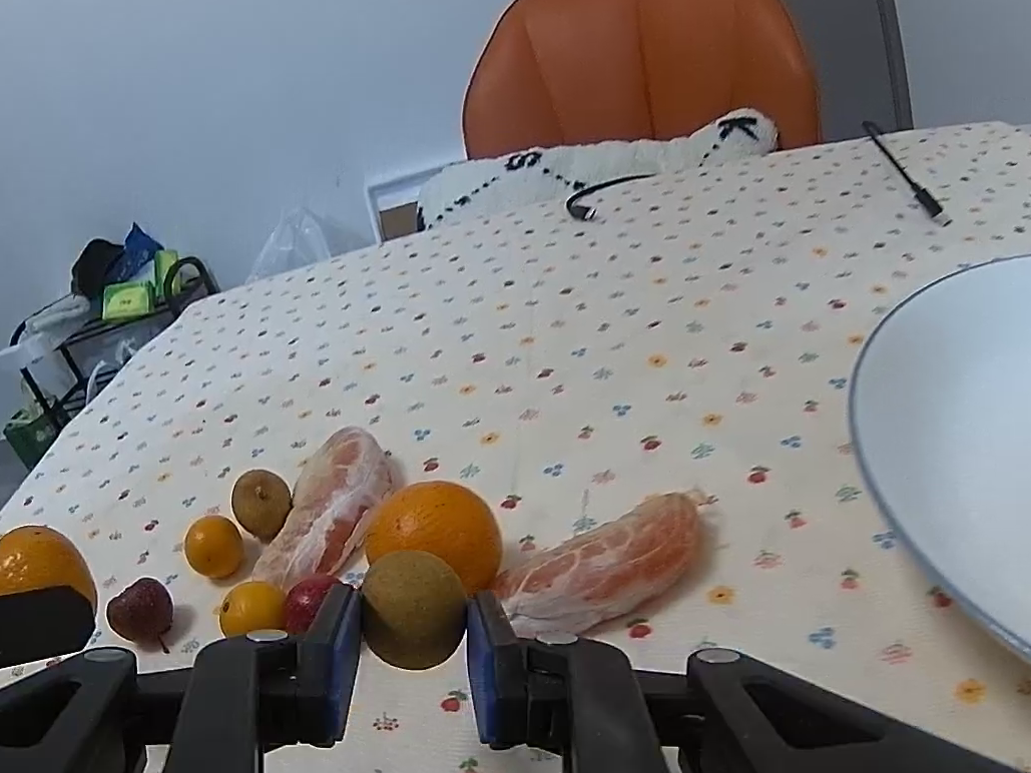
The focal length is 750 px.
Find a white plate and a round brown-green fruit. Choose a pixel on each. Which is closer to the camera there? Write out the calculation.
White plate: at (1000, 407), depth ≈ 19.9 cm
Round brown-green fruit: at (414, 602), depth ≈ 12.9 cm
Depths: 12.9 < 19.9
Answer: round brown-green fruit
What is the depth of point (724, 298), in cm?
33.1
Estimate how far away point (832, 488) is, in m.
0.218
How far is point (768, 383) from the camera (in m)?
0.276
